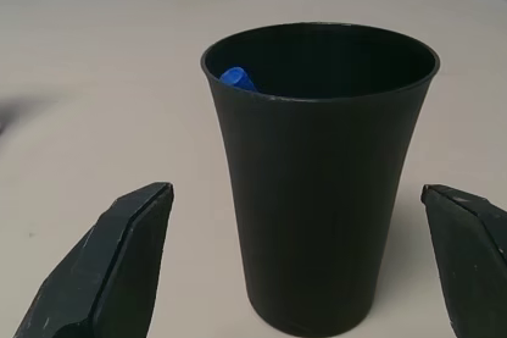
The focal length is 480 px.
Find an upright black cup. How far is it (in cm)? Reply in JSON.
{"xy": [317, 175], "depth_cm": 15.5}
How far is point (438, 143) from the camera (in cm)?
34.7
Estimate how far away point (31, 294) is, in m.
0.231
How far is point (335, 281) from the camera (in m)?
0.188
